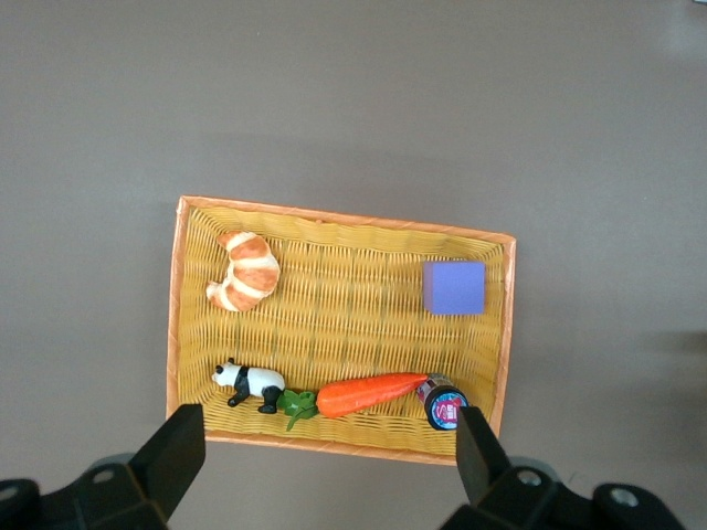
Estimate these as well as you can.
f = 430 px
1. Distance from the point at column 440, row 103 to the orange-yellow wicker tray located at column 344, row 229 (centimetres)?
Close to 21.1 centimetres.
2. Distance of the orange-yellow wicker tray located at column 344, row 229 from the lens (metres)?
Roughly 0.509 metres from the viewpoint.
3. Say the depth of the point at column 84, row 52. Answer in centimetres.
Close to 53.2 centimetres.
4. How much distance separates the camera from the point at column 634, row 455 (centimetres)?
About 58.7 centimetres.
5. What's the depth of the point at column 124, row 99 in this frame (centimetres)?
53.7 centimetres from the camera.
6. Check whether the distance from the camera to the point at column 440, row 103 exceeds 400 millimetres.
Yes.
